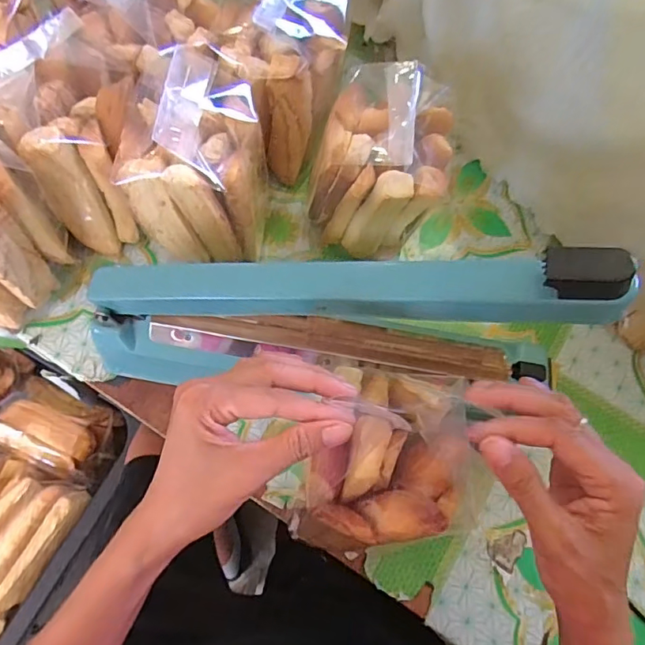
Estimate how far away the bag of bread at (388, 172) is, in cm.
47.5
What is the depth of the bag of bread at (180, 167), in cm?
45.1
